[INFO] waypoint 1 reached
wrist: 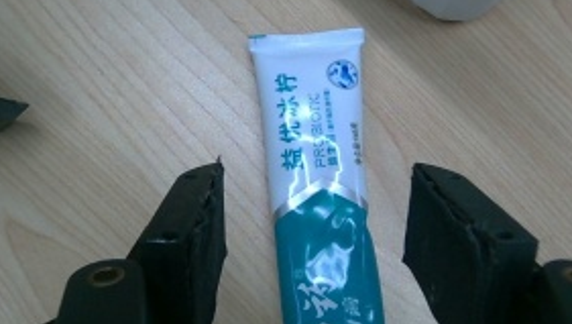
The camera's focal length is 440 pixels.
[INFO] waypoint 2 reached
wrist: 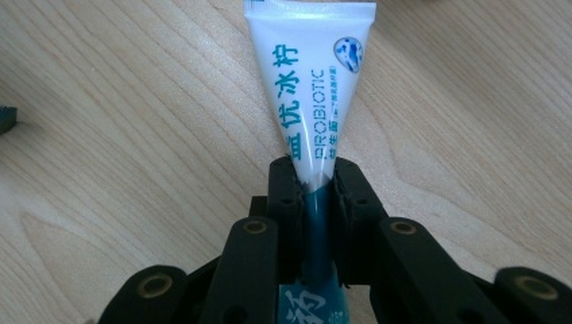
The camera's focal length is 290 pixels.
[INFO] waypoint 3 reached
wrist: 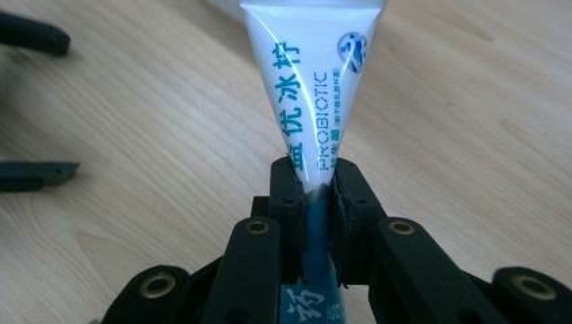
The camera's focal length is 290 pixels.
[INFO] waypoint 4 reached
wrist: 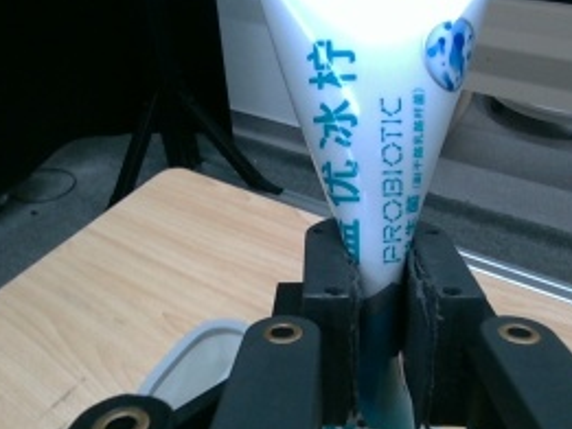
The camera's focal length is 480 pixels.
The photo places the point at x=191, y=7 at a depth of 140 cm.
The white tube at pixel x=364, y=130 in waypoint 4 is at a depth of 8 cm.
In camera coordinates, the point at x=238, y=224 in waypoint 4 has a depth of 52 cm.
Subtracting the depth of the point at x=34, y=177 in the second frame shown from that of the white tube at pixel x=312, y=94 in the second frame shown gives -3 cm.
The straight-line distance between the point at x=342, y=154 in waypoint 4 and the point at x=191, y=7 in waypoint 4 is 146 cm.
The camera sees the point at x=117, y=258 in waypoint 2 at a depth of 12 cm.
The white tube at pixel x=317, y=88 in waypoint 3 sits 9 cm from the camera.
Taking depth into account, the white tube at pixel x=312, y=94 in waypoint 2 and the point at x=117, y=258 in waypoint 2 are 10 cm apart.
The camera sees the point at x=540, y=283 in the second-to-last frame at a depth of 6 cm.
